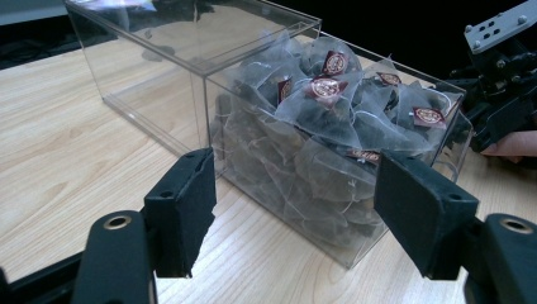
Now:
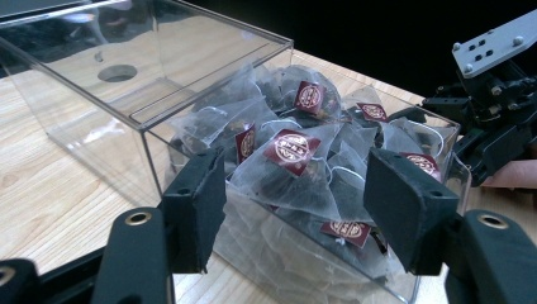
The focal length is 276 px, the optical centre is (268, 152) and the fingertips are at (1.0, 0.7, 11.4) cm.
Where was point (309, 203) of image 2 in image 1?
[337, 135]
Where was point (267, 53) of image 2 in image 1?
[299, 28]
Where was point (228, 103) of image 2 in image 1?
[269, 61]
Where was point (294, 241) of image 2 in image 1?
[323, 162]
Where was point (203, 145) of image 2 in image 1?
[251, 90]
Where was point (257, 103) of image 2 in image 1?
[294, 62]
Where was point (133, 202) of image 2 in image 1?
[178, 154]
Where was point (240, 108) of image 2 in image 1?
[280, 63]
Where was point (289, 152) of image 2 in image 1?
[323, 90]
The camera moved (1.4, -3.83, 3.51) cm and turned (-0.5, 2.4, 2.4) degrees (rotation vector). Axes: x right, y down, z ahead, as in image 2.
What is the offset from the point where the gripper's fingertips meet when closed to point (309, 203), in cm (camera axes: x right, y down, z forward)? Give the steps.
Same point in image 1: (337, 135)
Lens distortion: small
Corrected for the turn = (337, 135) rotated by (0.5, -2.4, -2.4) degrees = (324, 130)
Parallax in y = 130 - 203 = -73 px
Pixels from centre = 130 - 152 = -22 px
Depth = (focal length * move down - pixels from centre * move ahead) / parallax = (276 * (-3.83) - (-22) * 3.51) / (-73) = (-1057.08 - (-77.22)) / (-73) = -979.86 / (-73) = 13.4 cm
Right of the camera = (x - centre x) * depth / focal length = (309 - 268) * 13.4 / 276 = 2.0 cm
Down from the camera = (y - centre y) * depth / focal length = (203 - 152) * 13.4 / 276 = 2.5 cm
Offset = (right, down, depth) - fingertips = (2.0, 2.5, 13.4) - (1.0, 0.7, 11.4) = (1.0, 1.8, 2.0) cm
Between the fingers? no
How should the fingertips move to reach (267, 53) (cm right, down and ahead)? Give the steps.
Same point in image 1: (299, 28)
Lens distortion: small
Corrected for the turn = (299, 28) rotated by (0.5, -2.4, -2.4) degrees = (282, 25)
Parallax in y = 25 - 53 = -28 px
Pixels from centre = 25 - 152 = -127 px
Depth = (focal length * move down - pixels from centre * move ahead) / parallax = (276 * (-3.83) - (-127) * 3.51) / (-28) = (-1057.08 - (-445.77)) / (-28) = -611.31 / (-28) = 21.8 cm
Right of the camera = (x - centre x) * depth / focal length = (267 - 268) * 21.8 / 276 = -0.1 cm
Down from the camera = (y - centre y) * depth / focal length = (53 - 152) * 21.8 / 276 = -7.8 cm
Offset = (right, down, depth) - fingertips = (-0.1, -7.8, 21.8) - (1.0, 0.7, 11.4) = (-1.1, -8.5, 10.4) cm
Between the fingers? no
